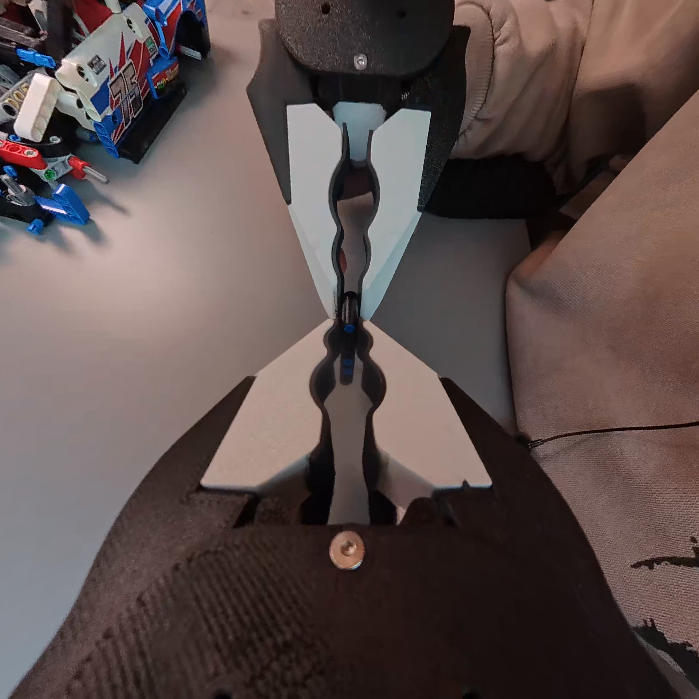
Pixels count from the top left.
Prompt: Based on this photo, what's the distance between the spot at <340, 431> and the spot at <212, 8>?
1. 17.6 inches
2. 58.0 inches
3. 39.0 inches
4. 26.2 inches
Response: 1

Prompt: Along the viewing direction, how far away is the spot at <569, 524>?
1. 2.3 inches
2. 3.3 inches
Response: 1

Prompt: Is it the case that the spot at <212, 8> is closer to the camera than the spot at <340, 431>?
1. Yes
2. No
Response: 2

